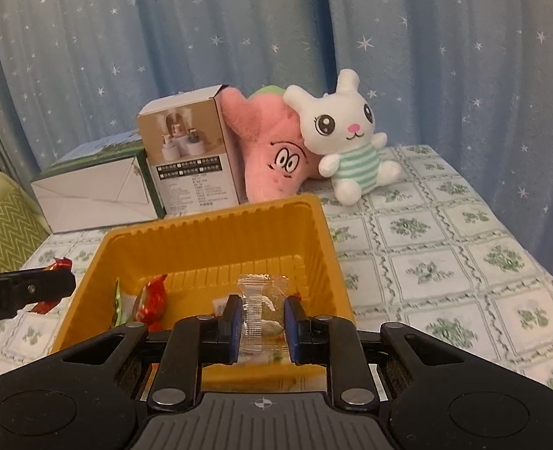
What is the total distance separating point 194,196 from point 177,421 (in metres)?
0.494

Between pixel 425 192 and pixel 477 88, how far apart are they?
0.334 m

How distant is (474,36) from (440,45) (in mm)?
84

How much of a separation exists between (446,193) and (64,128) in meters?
1.174

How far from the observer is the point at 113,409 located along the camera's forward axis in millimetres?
48

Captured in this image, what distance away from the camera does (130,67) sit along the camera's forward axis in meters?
0.723

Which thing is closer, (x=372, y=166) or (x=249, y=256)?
(x=249, y=256)

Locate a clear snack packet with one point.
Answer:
[262, 312]

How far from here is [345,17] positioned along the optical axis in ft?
1.663

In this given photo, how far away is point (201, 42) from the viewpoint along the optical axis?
0.657 metres

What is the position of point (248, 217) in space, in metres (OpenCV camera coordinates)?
(-0.032, -0.009, 0.366)

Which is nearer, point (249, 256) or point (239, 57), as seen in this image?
point (249, 256)

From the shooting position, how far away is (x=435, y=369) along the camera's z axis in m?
0.063

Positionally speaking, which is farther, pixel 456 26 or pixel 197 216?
pixel 456 26

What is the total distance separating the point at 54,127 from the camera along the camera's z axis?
958 mm

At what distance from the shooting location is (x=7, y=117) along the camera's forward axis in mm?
950

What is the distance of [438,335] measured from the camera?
263 mm

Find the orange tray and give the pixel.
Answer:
(216,230)

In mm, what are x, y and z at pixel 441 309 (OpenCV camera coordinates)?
(166, 84, 285)
